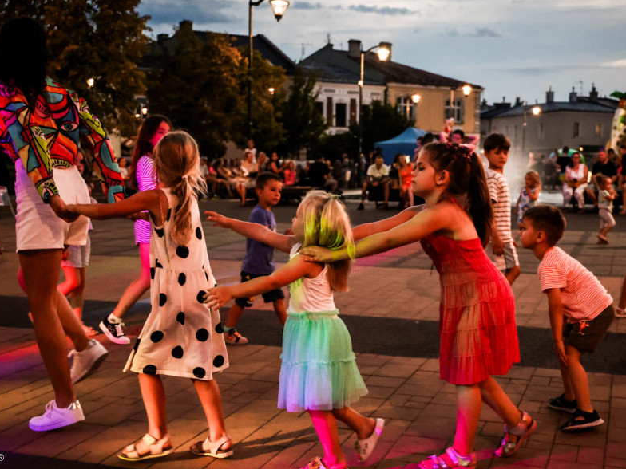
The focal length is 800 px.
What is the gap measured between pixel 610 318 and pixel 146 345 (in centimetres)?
271

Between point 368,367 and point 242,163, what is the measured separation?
21.3 m

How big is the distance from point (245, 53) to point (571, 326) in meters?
48.8

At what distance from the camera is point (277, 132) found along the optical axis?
50.7m

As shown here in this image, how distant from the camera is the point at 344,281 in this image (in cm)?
392

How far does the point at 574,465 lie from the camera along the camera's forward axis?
4.12 meters

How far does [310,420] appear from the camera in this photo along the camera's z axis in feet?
16.0

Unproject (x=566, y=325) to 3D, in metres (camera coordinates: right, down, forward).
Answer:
(1.57, 0.57, 4.93)

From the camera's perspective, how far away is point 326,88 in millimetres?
69369

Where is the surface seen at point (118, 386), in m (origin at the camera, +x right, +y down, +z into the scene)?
(-1.34, 1.05, 5.58)

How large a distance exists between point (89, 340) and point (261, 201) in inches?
72.5

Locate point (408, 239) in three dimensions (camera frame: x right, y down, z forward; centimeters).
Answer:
(45, 2, 375)

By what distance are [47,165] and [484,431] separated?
2.90 m

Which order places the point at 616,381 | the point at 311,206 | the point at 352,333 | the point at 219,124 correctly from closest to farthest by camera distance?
the point at 311,206 → the point at 616,381 → the point at 352,333 → the point at 219,124

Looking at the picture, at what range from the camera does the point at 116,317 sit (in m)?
6.90

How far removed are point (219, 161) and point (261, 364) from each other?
24437 millimetres

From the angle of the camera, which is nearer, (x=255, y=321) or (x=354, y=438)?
(x=354, y=438)

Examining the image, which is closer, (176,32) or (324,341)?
(324,341)

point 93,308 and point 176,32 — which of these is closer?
point 93,308

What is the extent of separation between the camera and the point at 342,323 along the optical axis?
155 inches

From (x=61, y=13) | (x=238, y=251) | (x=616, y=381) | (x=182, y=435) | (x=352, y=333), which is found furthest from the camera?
(x=61, y=13)

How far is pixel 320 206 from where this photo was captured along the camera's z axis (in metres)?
3.77

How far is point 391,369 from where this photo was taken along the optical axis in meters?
6.00
